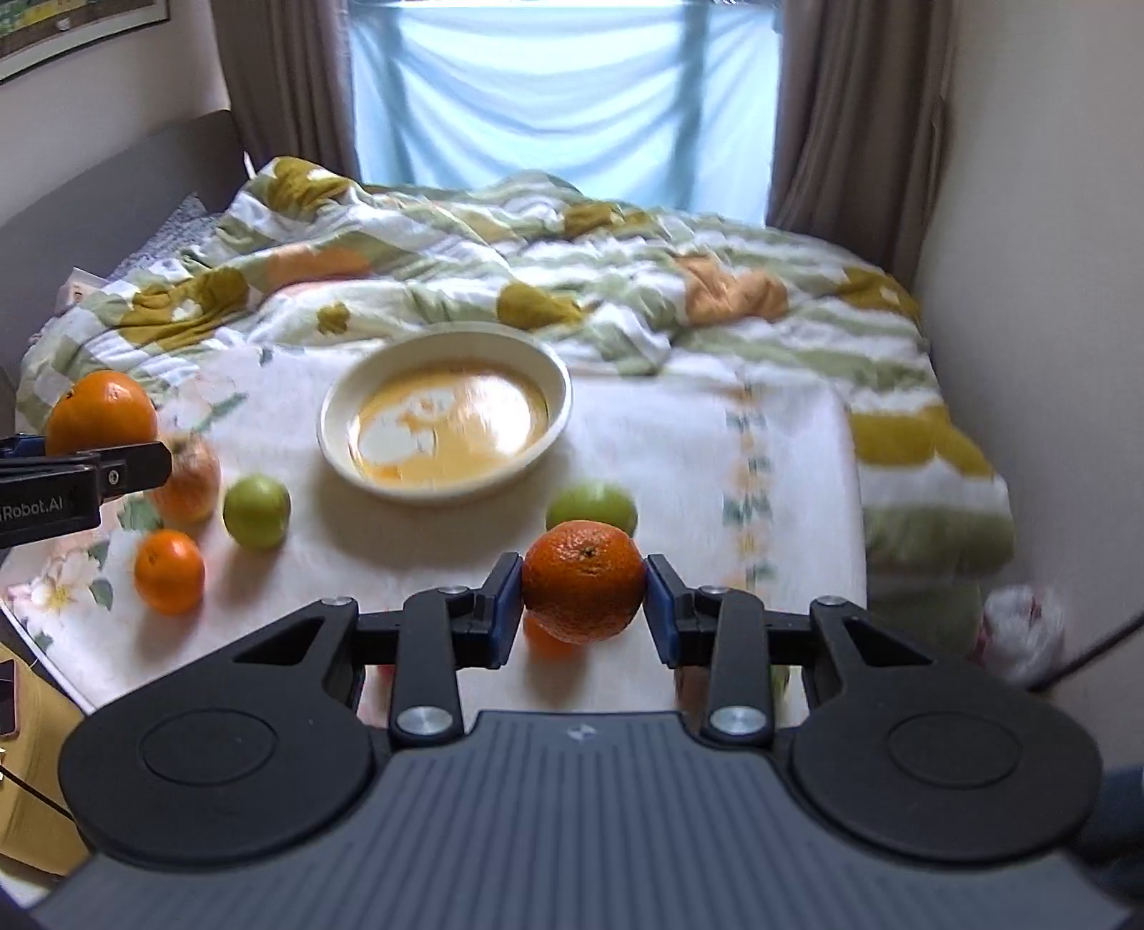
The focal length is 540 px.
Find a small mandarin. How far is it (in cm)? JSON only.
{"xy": [583, 580], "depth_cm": 12.3}
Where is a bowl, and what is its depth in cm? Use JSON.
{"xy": [337, 430], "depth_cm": 38.0}
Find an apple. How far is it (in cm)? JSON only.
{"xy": [190, 476], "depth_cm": 30.6}
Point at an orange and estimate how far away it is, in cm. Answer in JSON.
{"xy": [169, 571], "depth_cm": 25.9}
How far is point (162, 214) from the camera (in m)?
1.072
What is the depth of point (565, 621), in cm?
12.4
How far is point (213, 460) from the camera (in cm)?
33.3
